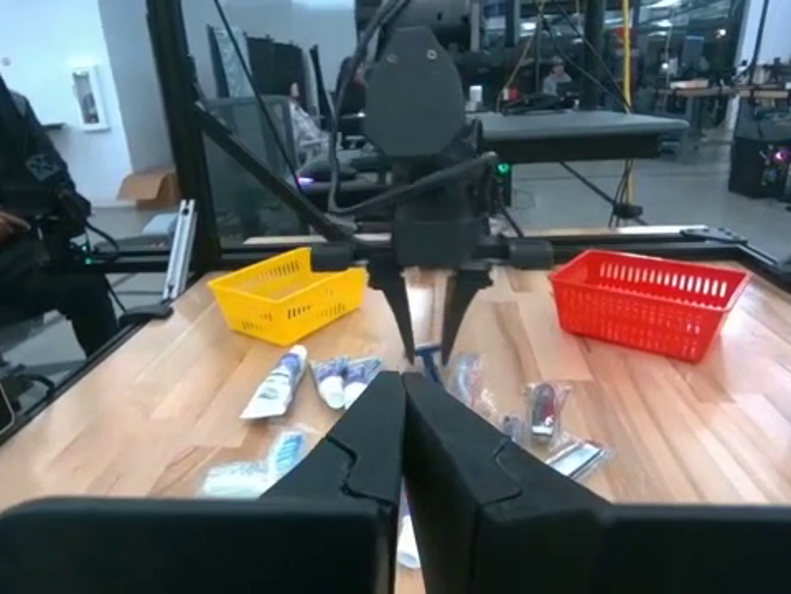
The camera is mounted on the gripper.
Input: Is 7 in more than the distance from the fingertips to the small white toothpaste tube @ (269, 405)? Return JSON.
Output: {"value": false}
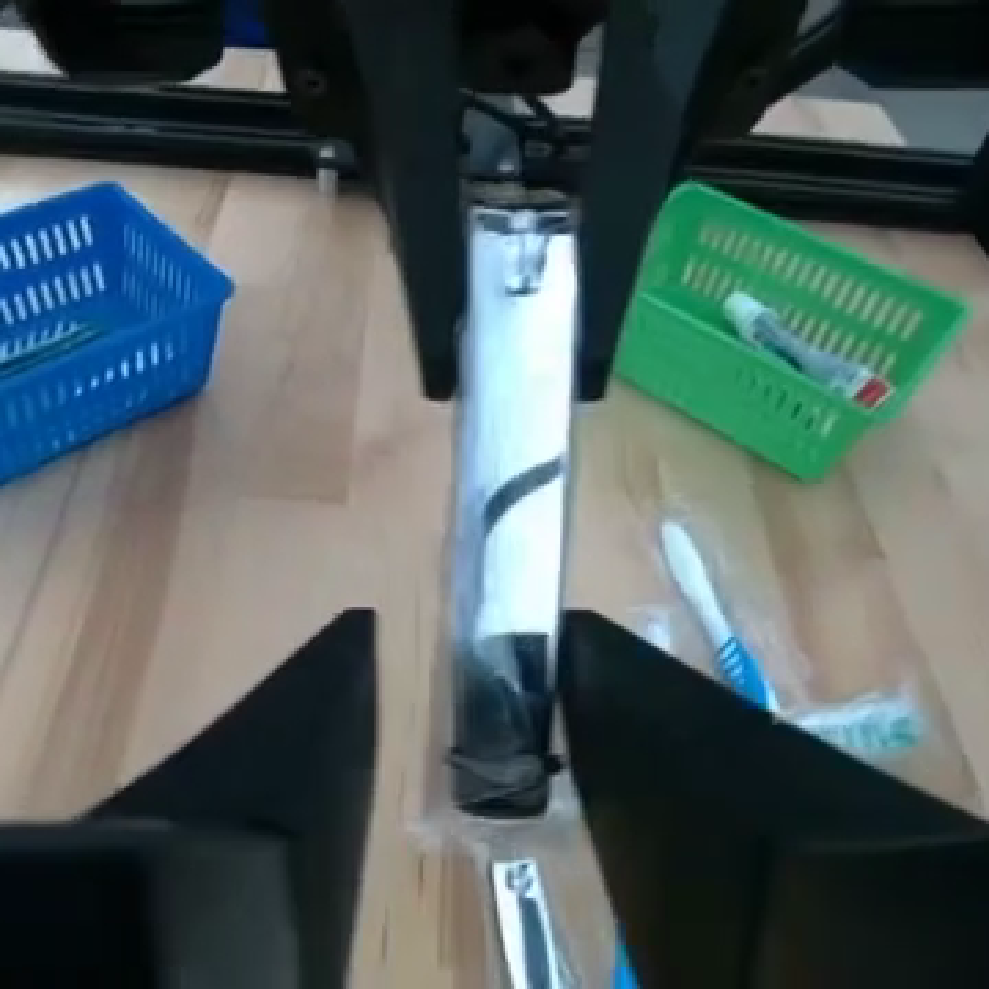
Input: Is 8 in more than the distance from the fingertips to the blue basket @ (9, 333)? Return JSON.
Output: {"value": false}
